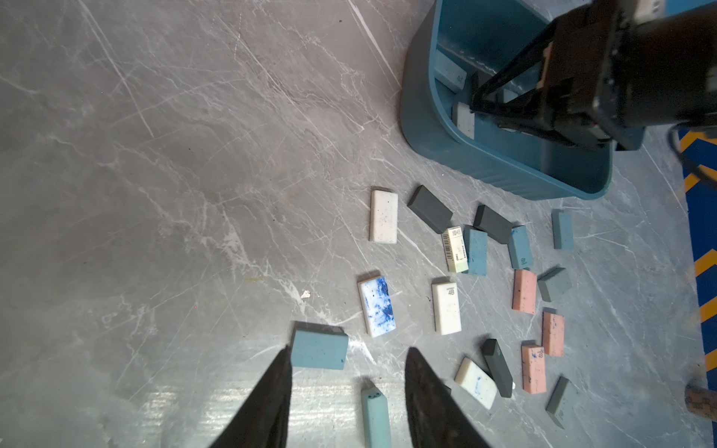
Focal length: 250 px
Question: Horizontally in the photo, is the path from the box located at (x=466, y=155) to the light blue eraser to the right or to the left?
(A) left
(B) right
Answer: A

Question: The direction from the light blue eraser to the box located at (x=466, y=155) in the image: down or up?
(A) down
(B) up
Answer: B

